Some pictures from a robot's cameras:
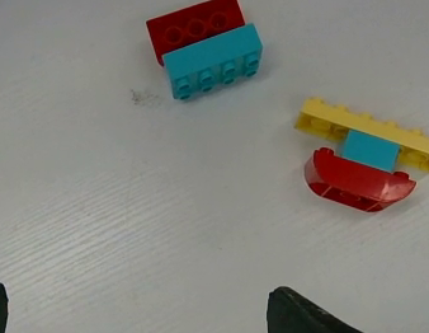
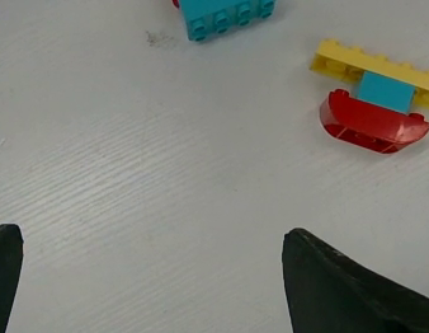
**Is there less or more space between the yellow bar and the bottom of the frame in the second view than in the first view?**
more

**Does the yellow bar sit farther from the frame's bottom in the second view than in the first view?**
yes

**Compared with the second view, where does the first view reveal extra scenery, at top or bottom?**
top

